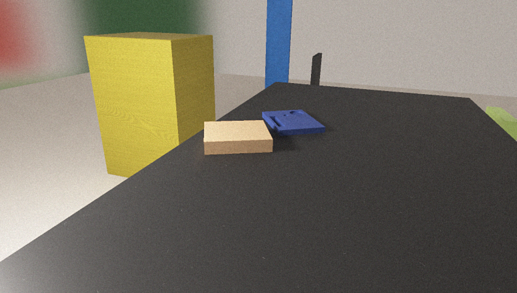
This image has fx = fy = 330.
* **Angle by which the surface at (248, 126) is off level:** 0 deg
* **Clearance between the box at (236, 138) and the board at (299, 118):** 1.4 in
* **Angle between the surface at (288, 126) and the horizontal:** 0 deg
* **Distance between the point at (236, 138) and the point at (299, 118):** 11.5 in
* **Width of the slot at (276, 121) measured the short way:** 0.8 in
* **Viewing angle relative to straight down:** 68 deg
